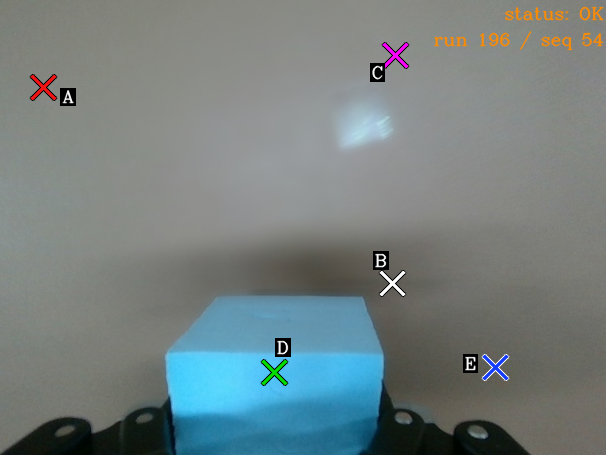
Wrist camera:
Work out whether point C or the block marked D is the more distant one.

Point C

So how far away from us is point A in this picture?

~19.2 centimeters

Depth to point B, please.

~19.2 centimeters

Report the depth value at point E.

~19.3 centimeters

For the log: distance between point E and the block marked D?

~13.5 centimeters

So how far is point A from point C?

~16.9 centimeters

